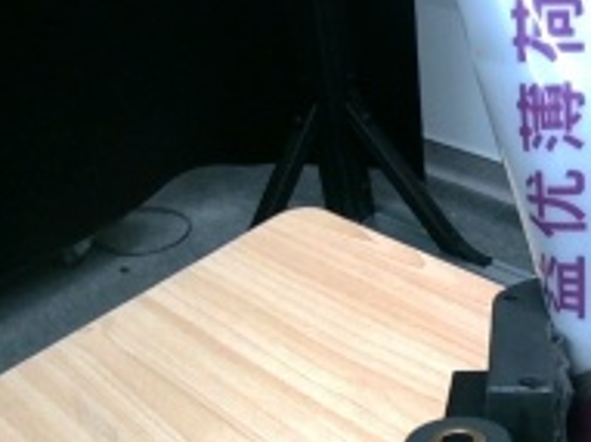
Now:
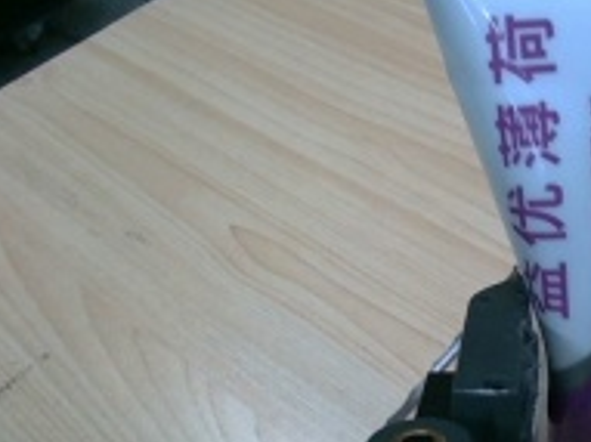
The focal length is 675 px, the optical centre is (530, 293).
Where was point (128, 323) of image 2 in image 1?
out of view
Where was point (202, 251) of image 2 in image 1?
out of view
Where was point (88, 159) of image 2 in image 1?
[130, 398]
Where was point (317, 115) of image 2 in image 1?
[324, 361]
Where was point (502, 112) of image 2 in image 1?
moved
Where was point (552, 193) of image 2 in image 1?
moved
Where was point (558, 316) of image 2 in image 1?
moved
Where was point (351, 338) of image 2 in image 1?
out of view
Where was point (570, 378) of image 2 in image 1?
on the gripper
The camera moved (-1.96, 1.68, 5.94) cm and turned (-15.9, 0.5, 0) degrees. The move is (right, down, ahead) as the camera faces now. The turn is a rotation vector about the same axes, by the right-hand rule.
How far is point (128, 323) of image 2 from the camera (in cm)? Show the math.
In image 1: out of view, so can't triangulate
Depth ≈ 25.1 cm
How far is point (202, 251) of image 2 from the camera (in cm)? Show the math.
In image 1: out of view, so can't triangulate
Depth ≈ 27.0 cm
